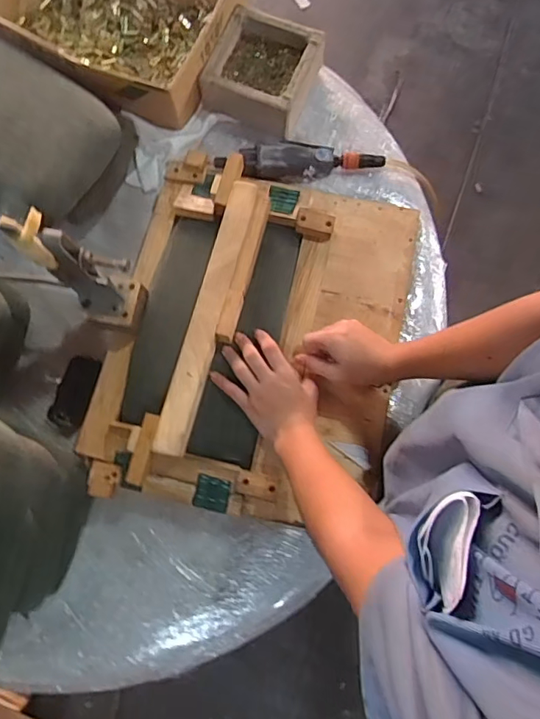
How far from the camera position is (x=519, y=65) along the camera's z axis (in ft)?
6.102

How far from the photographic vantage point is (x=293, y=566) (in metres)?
0.733

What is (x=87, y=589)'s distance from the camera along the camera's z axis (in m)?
0.722

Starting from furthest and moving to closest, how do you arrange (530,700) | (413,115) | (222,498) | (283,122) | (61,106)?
(413,115), (283,122), (61,106), (222,498), (530,700)

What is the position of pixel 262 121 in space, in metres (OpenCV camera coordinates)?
(-0.013, -0.406, 0.858)

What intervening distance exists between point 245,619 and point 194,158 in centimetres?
69.8

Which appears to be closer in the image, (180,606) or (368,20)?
(180,606)

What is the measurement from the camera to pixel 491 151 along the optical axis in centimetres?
174.3

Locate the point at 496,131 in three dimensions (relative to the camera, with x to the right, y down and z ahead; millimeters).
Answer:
(802, -808, 1782)

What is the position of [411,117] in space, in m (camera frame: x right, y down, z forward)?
(0.491, -0.841, 1.742)

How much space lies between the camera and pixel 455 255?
174.4 cm

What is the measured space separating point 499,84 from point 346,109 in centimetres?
130.0

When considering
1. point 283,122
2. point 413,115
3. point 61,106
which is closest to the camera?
point 61,106

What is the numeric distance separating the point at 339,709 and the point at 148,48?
166.4cm

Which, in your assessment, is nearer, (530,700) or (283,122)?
(530,700)

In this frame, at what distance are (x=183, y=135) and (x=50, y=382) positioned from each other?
1.543 ft

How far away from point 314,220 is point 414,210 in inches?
7.38

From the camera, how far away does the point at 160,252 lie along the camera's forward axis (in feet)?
2.560

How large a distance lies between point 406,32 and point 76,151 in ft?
5.395

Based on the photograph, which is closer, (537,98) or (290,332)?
(290,332)

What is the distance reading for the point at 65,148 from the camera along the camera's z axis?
74.5 cm

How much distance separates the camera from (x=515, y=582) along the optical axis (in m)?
0.240

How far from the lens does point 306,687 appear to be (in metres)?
1.411
